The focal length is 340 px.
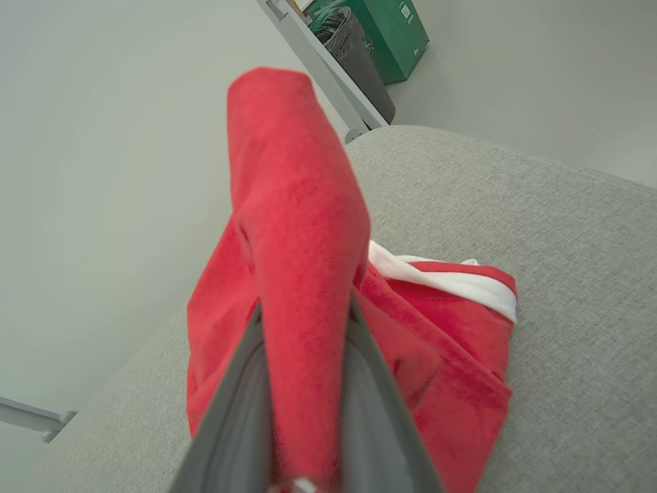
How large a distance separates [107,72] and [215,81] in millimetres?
153

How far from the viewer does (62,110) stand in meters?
0.443

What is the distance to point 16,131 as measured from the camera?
0.430 m

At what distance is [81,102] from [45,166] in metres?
0.117

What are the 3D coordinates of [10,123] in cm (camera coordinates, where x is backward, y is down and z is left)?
(-42.3, -17.6, 45.1)

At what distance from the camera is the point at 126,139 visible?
1.640 feet

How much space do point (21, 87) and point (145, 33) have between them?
18.6 centimetres

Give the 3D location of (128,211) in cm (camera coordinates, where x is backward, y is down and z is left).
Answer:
(-55.9, -6.2, 35.1)

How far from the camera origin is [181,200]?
0.588 meters

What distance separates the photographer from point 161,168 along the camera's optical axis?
0.546 metres

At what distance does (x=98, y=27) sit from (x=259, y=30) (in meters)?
0.223

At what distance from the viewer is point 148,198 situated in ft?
1.846

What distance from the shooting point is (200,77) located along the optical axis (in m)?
0.500

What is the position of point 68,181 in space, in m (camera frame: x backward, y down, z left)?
(-0.495, -0.104, 0.415)

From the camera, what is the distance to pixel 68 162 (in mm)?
481

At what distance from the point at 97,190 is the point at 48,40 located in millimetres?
219

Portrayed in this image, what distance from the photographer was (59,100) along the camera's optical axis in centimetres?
43.5
